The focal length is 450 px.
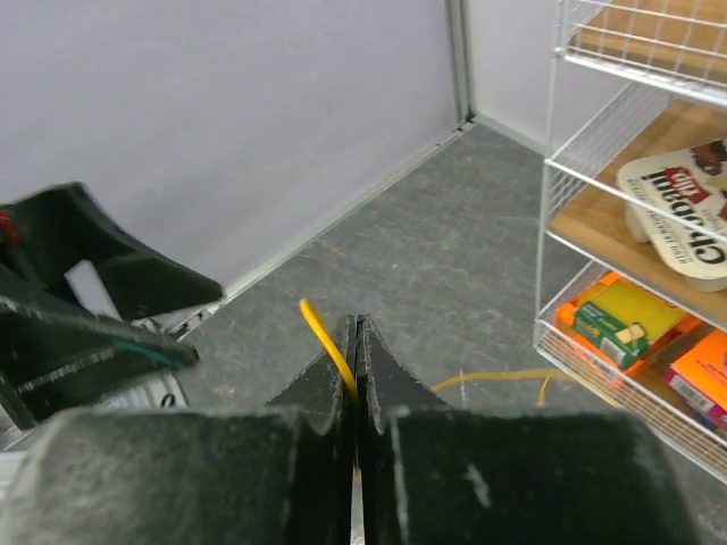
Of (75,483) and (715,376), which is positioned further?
(715,376)

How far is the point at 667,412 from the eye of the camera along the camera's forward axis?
0.433 meters

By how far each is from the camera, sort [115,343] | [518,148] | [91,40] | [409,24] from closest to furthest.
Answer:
[115,343] < [91,40] < [409,24] < [518,148]

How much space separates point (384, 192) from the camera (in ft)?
2.649

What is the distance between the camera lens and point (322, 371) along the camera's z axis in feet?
0.322

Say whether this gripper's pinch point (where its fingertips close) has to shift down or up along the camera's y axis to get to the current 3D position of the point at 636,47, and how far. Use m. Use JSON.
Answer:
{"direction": "up", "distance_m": 0.139}

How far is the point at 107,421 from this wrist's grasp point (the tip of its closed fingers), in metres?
0.117

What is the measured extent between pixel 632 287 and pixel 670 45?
0.311m

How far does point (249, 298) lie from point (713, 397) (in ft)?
2.028

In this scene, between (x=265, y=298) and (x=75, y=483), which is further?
(x=265, y=298)

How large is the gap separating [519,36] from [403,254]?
0.384 m

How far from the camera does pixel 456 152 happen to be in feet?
2.687

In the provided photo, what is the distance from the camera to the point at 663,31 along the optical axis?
234 mm

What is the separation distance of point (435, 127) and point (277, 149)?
0.348m

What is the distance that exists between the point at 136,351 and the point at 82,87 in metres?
0.459

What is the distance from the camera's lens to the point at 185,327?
2.485ft

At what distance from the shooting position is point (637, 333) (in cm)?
44.2

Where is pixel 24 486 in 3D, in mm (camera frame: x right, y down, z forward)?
(-24, 15, 31)

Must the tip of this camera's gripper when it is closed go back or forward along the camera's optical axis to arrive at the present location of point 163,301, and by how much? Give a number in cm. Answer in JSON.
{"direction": "forward", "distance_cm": 15.7}

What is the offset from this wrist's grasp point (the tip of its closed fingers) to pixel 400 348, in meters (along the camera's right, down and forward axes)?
(0.056, 0.086, 0.471)

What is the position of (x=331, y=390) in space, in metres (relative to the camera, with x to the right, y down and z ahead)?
(-0.006, 0.023, 0.089)

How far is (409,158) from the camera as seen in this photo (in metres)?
0.904

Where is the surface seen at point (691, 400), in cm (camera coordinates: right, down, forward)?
(31.0, 11.9, 41.3)

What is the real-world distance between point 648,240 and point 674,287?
40mm

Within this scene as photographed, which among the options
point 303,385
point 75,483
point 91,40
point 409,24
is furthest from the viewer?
point 409,24

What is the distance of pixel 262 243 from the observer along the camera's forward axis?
0.823 m

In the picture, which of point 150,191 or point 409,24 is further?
point 409,24
